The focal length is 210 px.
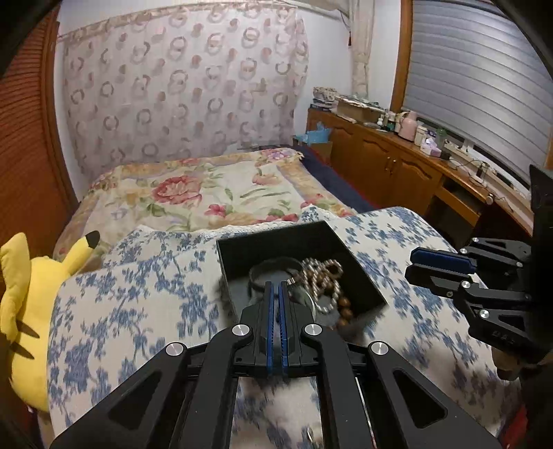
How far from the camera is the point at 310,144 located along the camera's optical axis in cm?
170.5

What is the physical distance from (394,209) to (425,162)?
40.03 inches

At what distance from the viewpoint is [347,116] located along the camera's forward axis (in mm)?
1536

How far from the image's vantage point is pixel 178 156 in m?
1.743

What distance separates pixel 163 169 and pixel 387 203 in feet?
4.983

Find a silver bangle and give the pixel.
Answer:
(311,300)

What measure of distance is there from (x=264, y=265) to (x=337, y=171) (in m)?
1.780

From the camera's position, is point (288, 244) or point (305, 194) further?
point (305, 194)

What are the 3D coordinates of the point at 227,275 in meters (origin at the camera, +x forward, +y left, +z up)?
(0.235, 0.055, -0.045)

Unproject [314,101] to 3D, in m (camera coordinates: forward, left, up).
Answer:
(1.893, -0.396, 1.403)

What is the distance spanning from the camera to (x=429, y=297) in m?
0.235

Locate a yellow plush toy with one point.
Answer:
(27, 296)

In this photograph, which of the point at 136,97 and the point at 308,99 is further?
the point at 308,99

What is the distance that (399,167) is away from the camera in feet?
4.006

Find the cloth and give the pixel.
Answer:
(138, 294)

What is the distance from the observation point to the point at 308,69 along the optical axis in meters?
1.648

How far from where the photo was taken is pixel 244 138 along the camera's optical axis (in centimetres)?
190.5

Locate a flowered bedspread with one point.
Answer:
[207, 193]

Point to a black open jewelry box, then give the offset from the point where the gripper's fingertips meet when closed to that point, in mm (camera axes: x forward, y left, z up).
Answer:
[249,247], offset (98, 29, 22)

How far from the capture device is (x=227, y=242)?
0.703ft

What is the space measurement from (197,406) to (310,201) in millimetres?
900

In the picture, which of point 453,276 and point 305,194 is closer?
point 453,276
